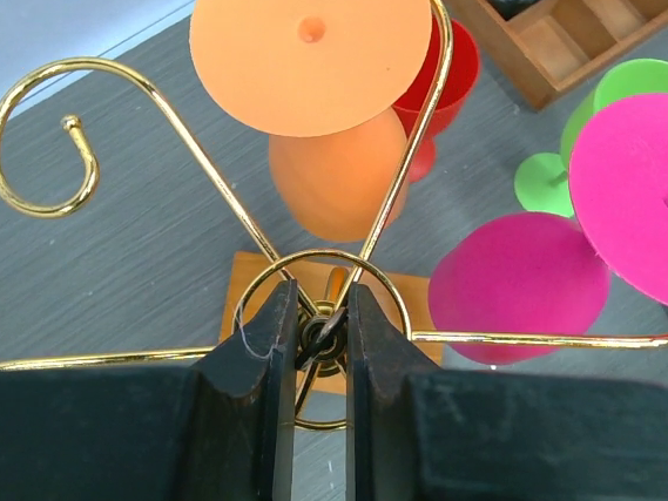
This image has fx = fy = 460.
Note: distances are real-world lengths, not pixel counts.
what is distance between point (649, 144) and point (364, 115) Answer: 3.6 inches
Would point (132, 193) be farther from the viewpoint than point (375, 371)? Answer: Yep
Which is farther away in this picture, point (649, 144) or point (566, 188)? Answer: Point (566, 188)
